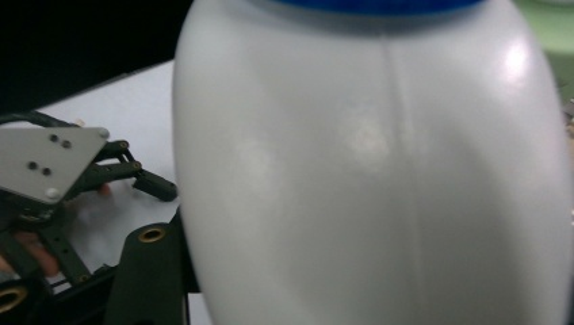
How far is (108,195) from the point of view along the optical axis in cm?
29.9

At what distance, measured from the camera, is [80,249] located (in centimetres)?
26.6

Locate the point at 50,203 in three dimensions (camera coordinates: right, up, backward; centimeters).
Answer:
(-14.0, -2.5, -17.4)

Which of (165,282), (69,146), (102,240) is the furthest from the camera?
(102,240)

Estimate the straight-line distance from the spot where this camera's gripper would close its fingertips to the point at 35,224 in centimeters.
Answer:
20.2

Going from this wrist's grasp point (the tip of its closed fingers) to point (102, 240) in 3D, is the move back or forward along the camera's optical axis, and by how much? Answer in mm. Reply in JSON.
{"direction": "forward", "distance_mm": 159}

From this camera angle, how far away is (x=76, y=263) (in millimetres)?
208

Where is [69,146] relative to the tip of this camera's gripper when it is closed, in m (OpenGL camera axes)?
(-0.149, 0.016, -0.077)

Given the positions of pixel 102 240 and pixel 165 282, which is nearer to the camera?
pixel 165 282

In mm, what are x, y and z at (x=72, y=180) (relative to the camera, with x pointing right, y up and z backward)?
(-134, -12, -184)

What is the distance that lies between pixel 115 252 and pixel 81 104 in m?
0.225

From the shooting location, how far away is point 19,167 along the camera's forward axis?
16.8 cm

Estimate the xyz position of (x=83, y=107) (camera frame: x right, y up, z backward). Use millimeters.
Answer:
(-263, 71, -379)

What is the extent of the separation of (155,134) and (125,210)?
0.328 ft

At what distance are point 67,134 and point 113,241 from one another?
0.405 feet

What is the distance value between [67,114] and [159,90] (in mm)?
116

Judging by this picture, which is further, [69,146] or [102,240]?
[102,240]

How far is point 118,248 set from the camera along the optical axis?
267 millimetres

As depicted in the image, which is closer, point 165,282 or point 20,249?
point 165,282

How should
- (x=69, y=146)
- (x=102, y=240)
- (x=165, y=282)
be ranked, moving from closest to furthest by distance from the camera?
1. (x=165, y=282)
2. (x=69, y=146)
3. (x=102, y=240)

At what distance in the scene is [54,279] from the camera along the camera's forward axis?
20.5 centimetres

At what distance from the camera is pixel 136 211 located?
0.945 feet

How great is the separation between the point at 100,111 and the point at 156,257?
0.382m

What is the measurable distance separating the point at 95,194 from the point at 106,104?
0.140m

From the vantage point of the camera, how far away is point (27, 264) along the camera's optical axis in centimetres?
19.1

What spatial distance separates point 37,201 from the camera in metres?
0.171
